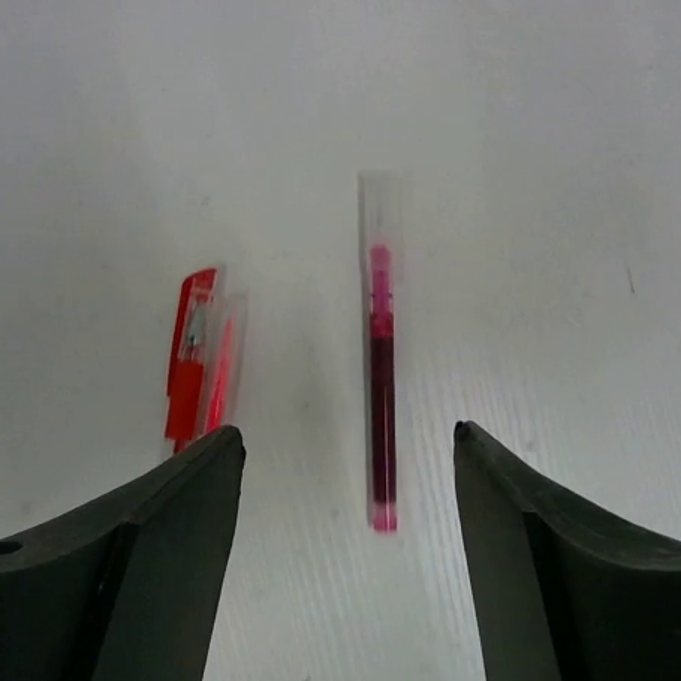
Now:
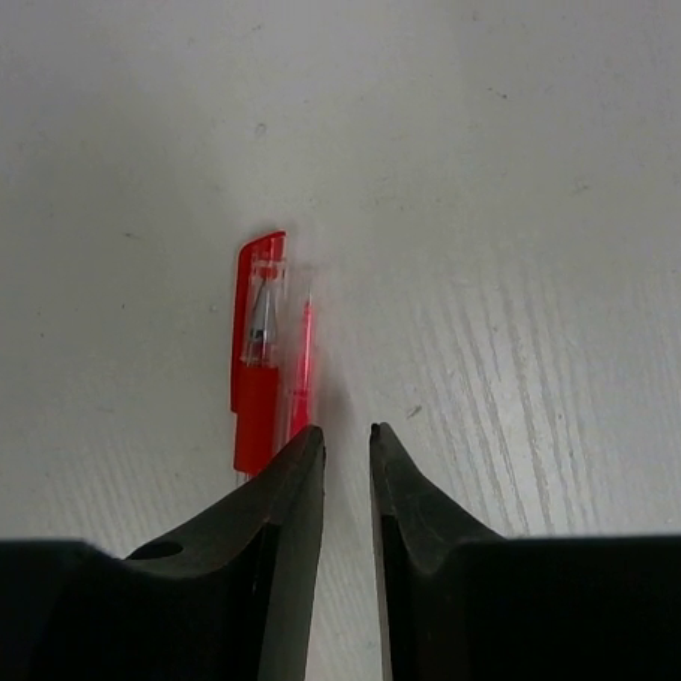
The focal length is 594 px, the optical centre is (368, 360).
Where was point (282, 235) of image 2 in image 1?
[214, 271]
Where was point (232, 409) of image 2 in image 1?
[167, 393]
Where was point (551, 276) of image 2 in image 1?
[409, 312]
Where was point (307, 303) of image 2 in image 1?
[229, 321]
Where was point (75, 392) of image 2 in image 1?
[53, 375]
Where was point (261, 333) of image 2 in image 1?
[193, 338]
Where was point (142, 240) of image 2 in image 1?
[115, 269]
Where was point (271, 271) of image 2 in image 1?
[204, 296]
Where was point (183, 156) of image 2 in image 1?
[150, 214]
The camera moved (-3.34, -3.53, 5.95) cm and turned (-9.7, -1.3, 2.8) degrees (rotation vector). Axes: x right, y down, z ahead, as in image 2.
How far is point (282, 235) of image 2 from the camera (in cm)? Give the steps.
In image 1: (214, 271)
Lens distortion: small
With the camera's turn undone = (214, 271) rotated by (9.7, 1.3, -2.8) degrees = (216, 173)
Parallax in x = 216 - 282 = -66 px
Pixels from centre = 216 - 368 = -152 px
Depth = (focal length · move right - pixels from centre · move ahead) / parallax = (594 · (-3.34) - (-152) · 5.95) / (-66) = (-1983.96 - (-904.4)) / (-66) = -1079.56 / (-66) = 16.4 cm
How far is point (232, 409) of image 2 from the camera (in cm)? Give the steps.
In image 1: (167, 393)
Lens distortion: small
With the camera's turn undone = (167, 393) rotated by (9.7, 1.3, -2.8) degrees = (181, 302)
Parallax in y = 302 - 409 = -107 px
Pixels from centre = 302 - 360 = -58 px
Depth = (focal length · move down - pixels from centre · move ahead) / parallax = (594 · (-3.53) - (-58) · 5.95) / (-107) = (-2096.82 - (-345.1)) / (-107) = -1751.72 / (-107) = 16.4 cm
